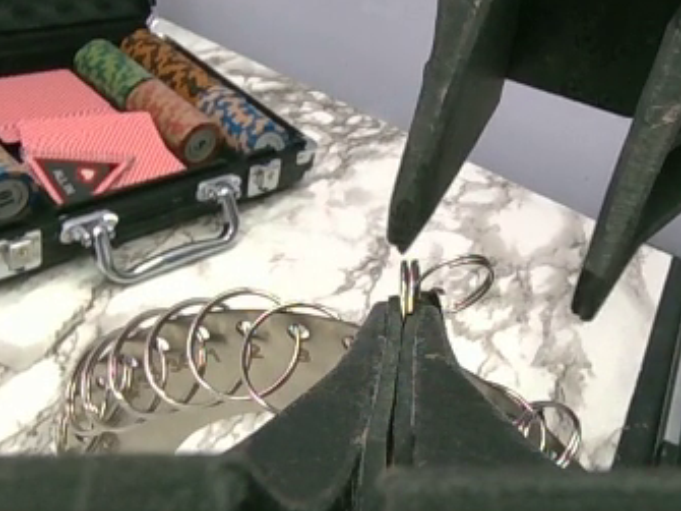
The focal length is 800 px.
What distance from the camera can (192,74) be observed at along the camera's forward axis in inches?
25.47

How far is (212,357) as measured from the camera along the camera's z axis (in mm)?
472

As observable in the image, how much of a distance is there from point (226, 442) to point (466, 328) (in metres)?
0.190

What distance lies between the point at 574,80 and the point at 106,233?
13.76 inches

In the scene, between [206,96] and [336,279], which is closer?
[336,279]

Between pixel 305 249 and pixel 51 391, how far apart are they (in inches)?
7.94

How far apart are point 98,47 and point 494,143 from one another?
36.3 cm

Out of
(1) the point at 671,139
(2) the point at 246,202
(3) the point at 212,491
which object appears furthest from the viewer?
(2) the point at 246,202

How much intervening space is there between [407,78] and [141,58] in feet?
0.839

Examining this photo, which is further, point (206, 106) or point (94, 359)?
point (206, 106)

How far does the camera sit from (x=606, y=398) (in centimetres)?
51.8

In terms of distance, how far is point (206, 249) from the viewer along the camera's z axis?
544mm

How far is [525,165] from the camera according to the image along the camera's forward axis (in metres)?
0.759

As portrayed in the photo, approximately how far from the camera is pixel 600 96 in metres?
0.207

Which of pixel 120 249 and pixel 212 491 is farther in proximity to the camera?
pixel 120 249

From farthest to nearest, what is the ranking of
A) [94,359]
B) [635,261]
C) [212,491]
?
[635,261]
[94,359]
[212,491]

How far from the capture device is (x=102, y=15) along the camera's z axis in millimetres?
697

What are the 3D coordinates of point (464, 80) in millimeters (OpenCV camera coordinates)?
(26, -37, 166)

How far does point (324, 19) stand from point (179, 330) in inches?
16.80

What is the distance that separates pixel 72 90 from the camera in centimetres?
62.5

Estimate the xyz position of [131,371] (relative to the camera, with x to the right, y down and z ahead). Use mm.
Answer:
(-112, 62, 452)

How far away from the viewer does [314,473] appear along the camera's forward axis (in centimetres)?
7.6

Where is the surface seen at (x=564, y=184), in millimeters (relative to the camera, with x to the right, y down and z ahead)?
(216, -69, 749)
